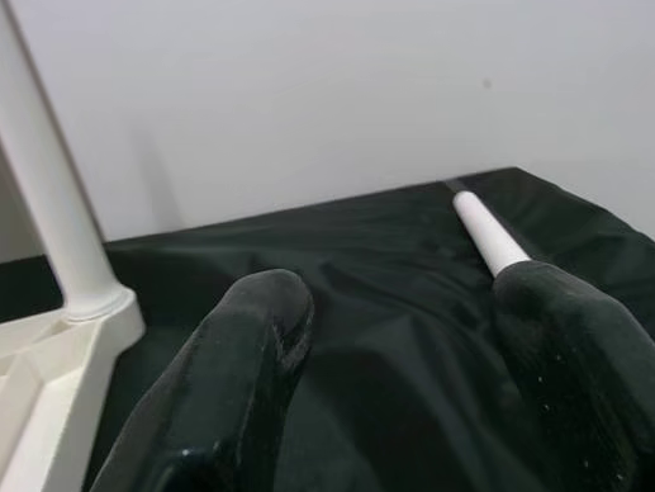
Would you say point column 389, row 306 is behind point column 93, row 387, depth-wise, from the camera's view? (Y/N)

Y

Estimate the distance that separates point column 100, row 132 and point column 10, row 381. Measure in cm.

31.8 cm

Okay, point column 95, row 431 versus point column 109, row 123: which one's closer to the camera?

point column 95, row 431

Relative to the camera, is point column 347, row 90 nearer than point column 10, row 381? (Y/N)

N

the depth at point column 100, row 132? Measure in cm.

58.1 cm

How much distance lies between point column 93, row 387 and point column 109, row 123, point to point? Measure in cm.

34.5 cm

